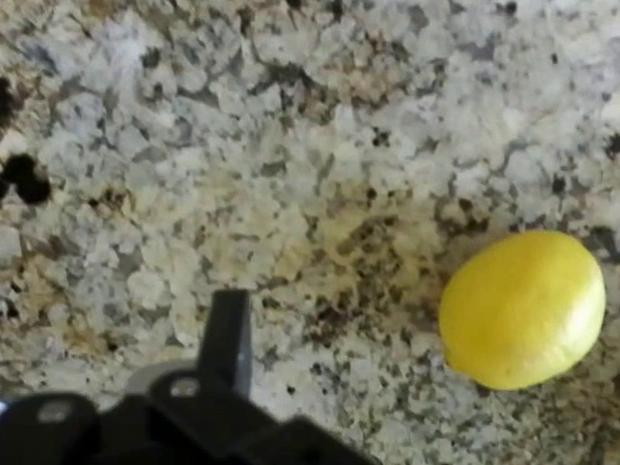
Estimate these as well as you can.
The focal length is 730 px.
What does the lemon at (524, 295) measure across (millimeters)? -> 66 mm.
